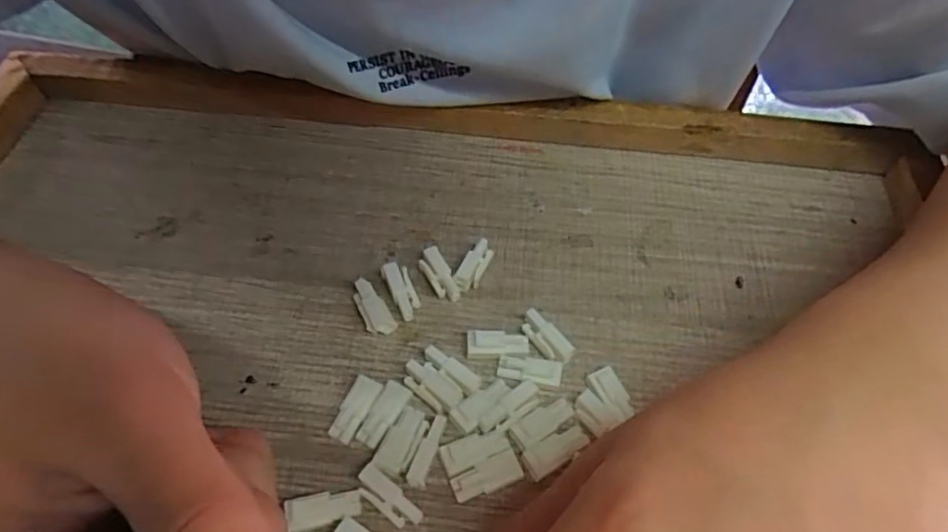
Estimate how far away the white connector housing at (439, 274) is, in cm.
25.8
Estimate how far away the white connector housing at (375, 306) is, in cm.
25.0
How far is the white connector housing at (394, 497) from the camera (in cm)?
20.7
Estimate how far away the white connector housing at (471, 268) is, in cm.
26.3
